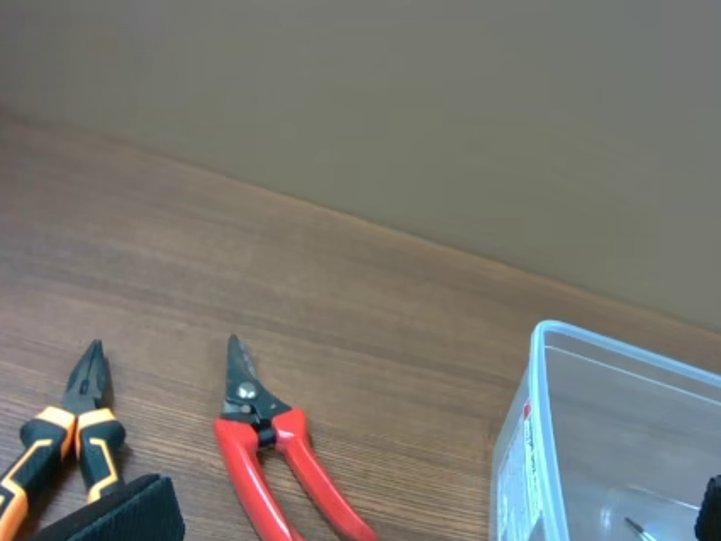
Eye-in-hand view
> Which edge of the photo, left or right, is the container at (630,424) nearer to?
right
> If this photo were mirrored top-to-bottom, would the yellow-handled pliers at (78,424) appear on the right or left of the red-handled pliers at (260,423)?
left
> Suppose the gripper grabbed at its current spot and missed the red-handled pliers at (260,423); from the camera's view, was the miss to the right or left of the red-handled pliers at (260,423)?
right
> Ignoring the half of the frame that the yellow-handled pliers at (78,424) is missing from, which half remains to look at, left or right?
left
